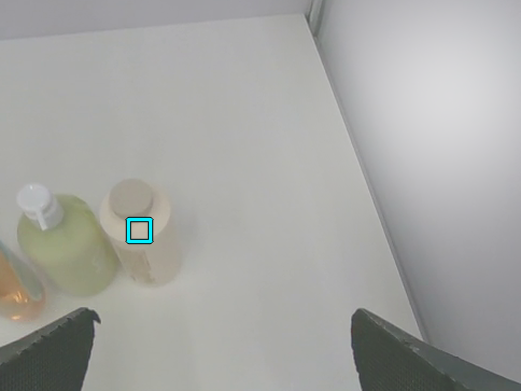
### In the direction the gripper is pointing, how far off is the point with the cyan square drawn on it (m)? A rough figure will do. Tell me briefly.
Roughly 0.19 m.

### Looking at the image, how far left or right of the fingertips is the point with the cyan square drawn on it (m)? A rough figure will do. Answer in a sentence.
It comes to 0.08 m to the left.

